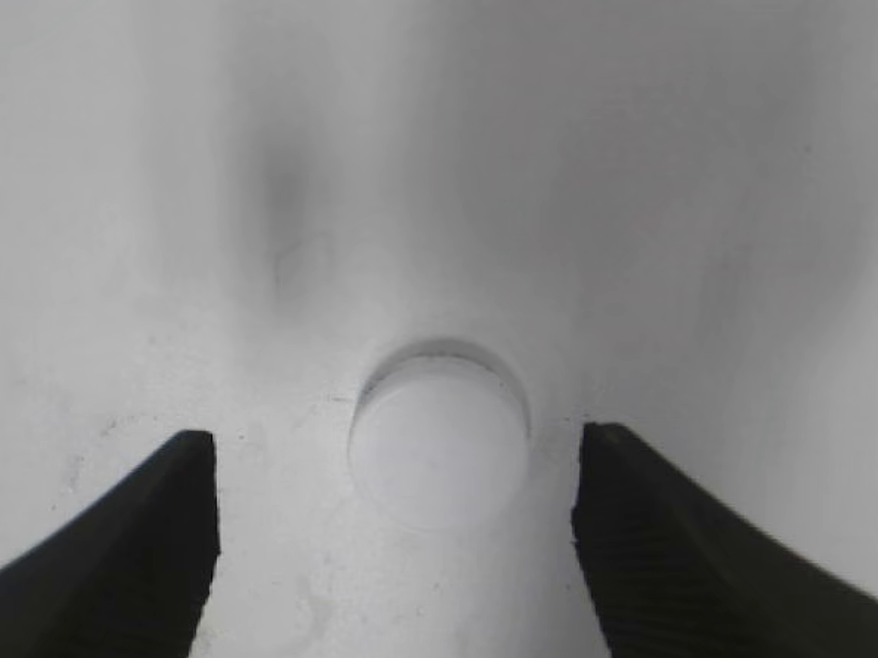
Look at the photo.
Query: How big is the gap between the gripper tips and the cap at pixel (440, 434) (centimetres)? Return JSON.
Result: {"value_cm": 4.3}
